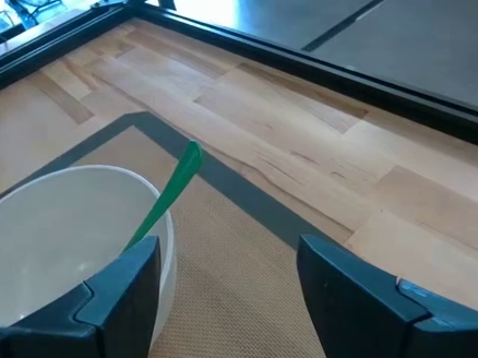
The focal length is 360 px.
move to the green-handled spoon in tool frame: Left: 17 mm, up: 7 mm and forward: 84 mm
L/R of the white bowl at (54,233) w.r.t. gripper: Left
forward fingertip travel left to the white bowl: 129 mm
